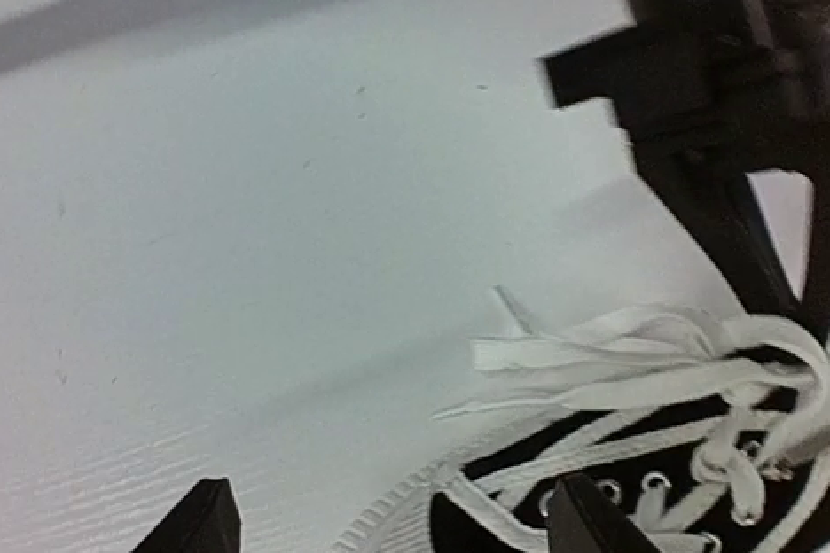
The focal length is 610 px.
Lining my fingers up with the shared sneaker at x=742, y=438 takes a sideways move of 96 mm to the right.
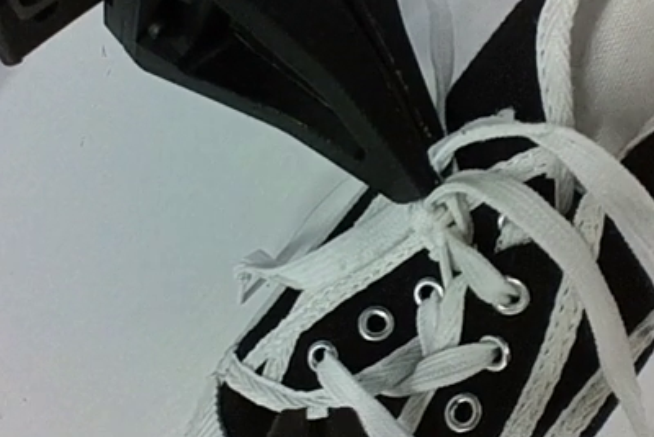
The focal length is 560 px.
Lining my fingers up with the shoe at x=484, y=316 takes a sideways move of 34 mm to the right.
